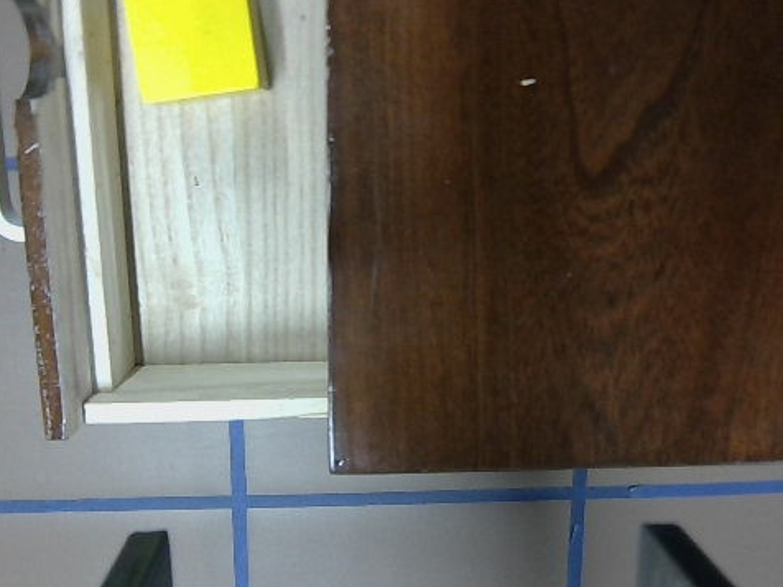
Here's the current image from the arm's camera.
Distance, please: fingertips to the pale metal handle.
0.26 m
